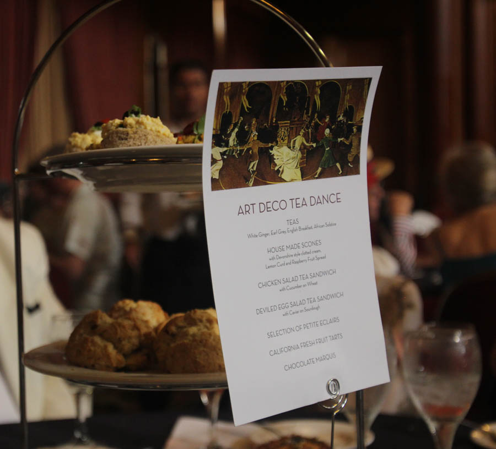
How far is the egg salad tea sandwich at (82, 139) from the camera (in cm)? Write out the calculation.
Endpoints: (65, 148), (101, 132)
Actual size ≈ 3.8 cm
Apparent size = √((101 − 65)² + (148 − 132)²) = 39 px
Focal length ≈ 1190 px
Distance = focal length × actual size / apparent size = 1190 × 3.8 / 39 = 115.9 cm
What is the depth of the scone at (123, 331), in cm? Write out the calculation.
Endpoints: (66, 358), (167, 316)
Actual size ≈ 9.9 cm
Apparent size = √((167 − 66)² + (358 − 316)²) = 109 px
Distance = focal length × actual size / apparent size = 1190 × 9.9 / 109 = 108.1 cm
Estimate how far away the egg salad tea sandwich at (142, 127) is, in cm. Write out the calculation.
Endpoints: (100, 143), (176, 139)
Actual size ≈ 6.7 cm
Apparent size = √((176 − 100)² + (143 − 139)²) = 76 px
Distance = focal length × actual size / apparent size = 1190 × 6.7 / 76 = 104.9 cm
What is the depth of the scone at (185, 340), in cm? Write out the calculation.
Endpoints: (154, 342), (221, 343)
Actual size ≈ 5.9 cm
Apparent size = √((221 − 154)² + (343 − 342)²) = 67 px
Distance = focal length × actual size / apparent size = 1190 × 5.9 / 67 = 104.8 cm
